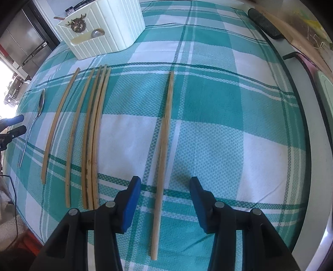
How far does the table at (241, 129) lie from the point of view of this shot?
0.133 metres
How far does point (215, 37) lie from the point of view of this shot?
0.201 metres
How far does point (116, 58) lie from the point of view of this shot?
0.202 metres
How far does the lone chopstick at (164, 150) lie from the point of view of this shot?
0.135 metres
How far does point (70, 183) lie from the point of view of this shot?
0.132 metres
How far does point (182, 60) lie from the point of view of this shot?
0.180 metres
